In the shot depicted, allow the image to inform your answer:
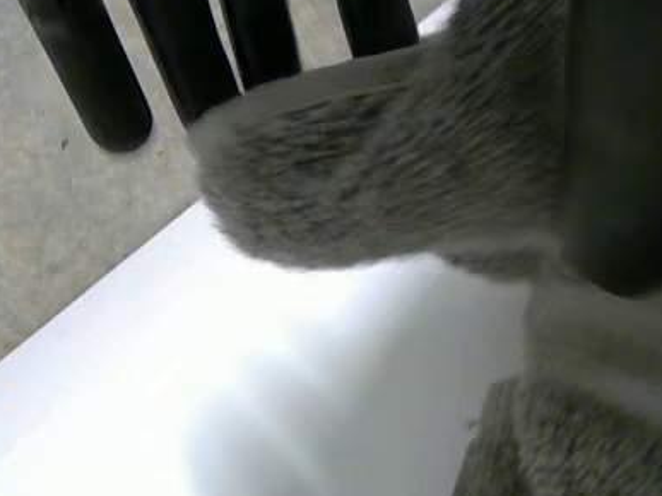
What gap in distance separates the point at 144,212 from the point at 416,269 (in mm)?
327

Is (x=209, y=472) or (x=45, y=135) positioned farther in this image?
(x=45, y=135)

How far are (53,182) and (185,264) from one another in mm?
144

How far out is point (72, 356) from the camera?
1.405 ft

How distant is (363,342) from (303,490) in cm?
6.2

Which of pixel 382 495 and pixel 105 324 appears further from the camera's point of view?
pixel 105 324

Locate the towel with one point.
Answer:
[365, 156]

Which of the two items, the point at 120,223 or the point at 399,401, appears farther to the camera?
the point at 120,223

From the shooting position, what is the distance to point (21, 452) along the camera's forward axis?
0.356 m

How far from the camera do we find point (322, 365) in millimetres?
261

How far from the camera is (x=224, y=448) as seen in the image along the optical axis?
255mm

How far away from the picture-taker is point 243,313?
33.6cm

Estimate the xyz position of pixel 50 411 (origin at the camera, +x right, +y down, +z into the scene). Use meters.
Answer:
(-0.154, 0.089, 0.378)

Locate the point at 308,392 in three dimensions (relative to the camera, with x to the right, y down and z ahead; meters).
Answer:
(-0.008, 0.053, 0.253)

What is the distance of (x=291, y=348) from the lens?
28.5 centimetres

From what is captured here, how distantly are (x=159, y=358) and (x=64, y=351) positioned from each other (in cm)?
12.9

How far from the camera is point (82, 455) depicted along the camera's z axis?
314mm

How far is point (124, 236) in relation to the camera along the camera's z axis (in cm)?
54.1
